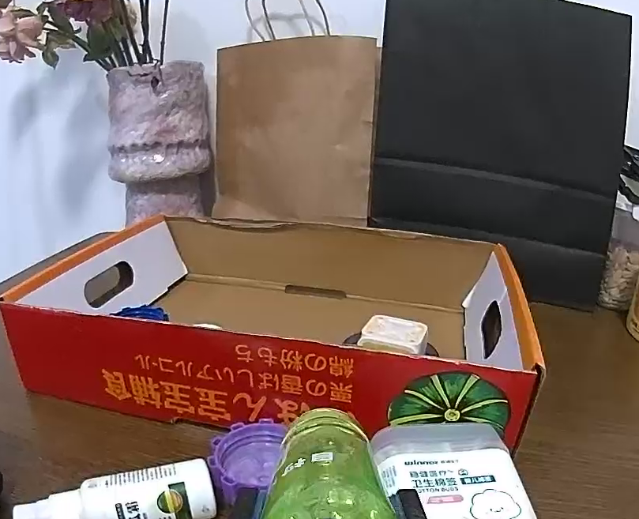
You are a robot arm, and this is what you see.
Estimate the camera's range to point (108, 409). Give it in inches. 10.8 inches.
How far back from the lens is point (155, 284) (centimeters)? 43.7 centimeters.
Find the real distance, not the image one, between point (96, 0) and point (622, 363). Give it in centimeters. 62.4 centimeters.
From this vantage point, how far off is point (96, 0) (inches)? 17.0 inches.
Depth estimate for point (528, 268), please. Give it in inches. 18.5 inches.
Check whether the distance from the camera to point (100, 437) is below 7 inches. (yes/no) No.
